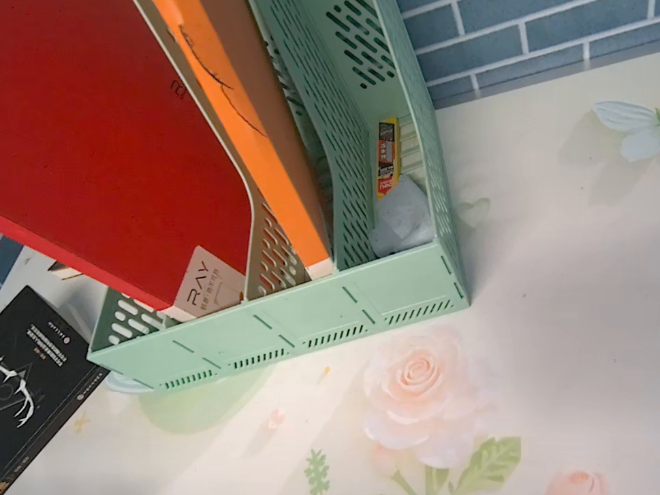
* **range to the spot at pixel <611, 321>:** 32 cm
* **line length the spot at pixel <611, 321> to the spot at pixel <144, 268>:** 37 cm
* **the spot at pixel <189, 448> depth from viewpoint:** 46 cm
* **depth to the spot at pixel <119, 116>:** 41 cm
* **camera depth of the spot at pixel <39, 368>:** 59 cm
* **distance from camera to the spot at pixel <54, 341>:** 60 cm
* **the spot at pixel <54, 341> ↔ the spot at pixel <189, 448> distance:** 24 cm
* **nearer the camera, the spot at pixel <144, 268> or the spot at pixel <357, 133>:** The spot at pixel <144, 268>
